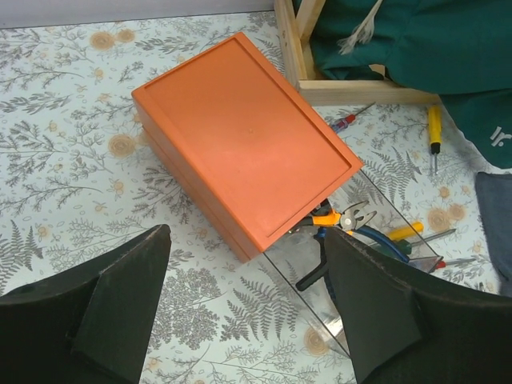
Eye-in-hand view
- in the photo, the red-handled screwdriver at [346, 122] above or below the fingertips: Above.
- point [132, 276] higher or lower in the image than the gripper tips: Lower.
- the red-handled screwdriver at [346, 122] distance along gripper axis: 14.2 inches.
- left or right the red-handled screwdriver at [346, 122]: Right.
